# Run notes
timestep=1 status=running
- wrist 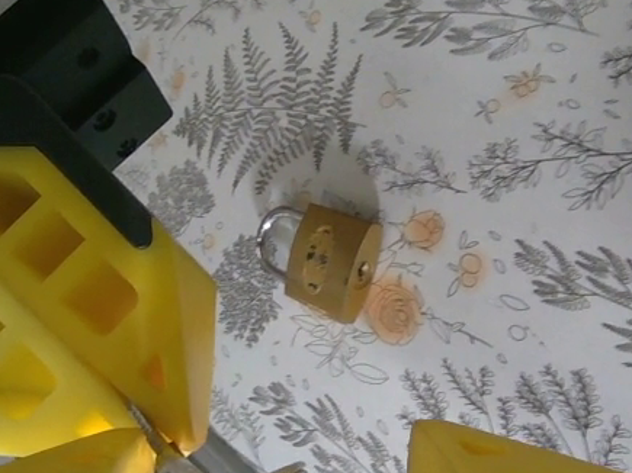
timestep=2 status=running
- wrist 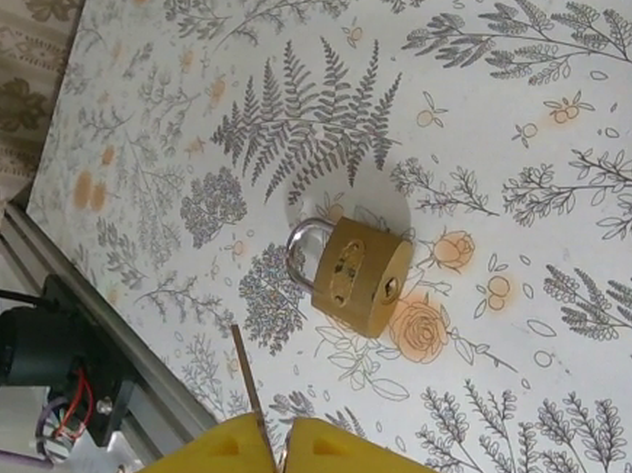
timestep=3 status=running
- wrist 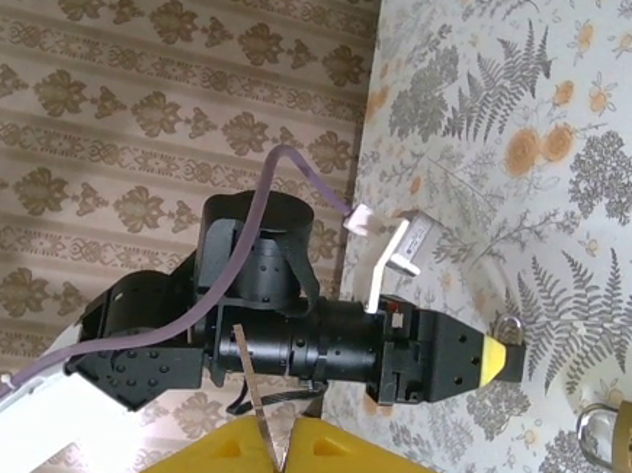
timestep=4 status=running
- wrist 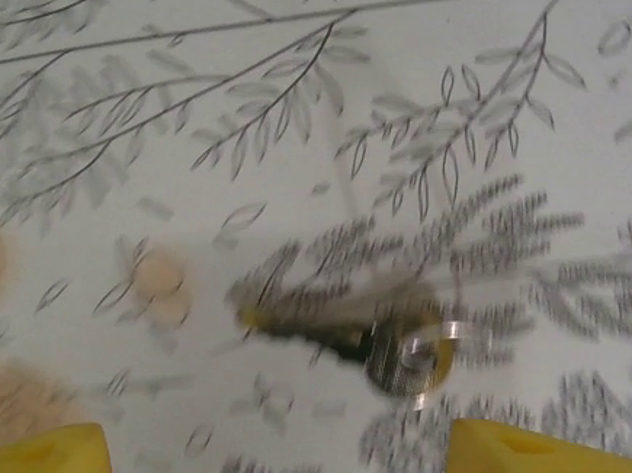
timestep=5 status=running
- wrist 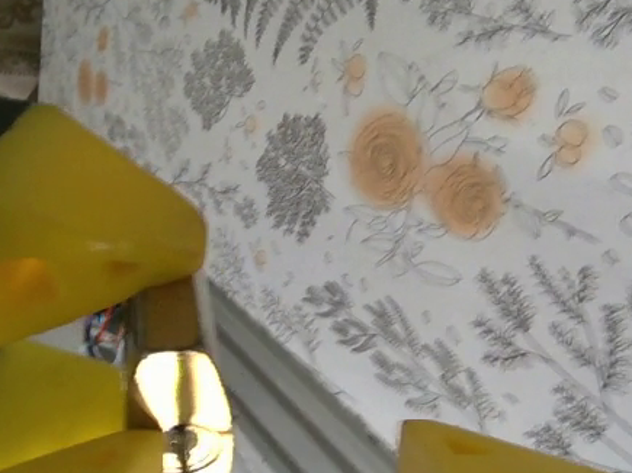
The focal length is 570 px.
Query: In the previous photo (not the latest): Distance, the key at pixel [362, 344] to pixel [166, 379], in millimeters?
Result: ~43 millimeters
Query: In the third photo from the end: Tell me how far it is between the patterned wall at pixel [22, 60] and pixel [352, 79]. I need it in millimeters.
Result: ~493 millimeters
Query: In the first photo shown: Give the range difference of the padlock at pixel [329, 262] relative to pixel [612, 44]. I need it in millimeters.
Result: ~53 millimeters
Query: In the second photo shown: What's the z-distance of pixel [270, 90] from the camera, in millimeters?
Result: ~357 millimeters
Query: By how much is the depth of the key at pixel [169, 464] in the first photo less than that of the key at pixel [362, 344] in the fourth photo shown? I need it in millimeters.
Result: 25 millimeters
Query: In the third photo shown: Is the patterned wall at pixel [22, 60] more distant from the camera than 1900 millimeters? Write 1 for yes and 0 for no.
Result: 0
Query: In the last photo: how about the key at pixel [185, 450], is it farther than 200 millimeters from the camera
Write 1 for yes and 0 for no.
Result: 0
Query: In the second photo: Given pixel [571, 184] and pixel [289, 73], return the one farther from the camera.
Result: Pixel [289, 73]
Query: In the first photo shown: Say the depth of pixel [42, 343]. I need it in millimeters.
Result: ~89 millimeters
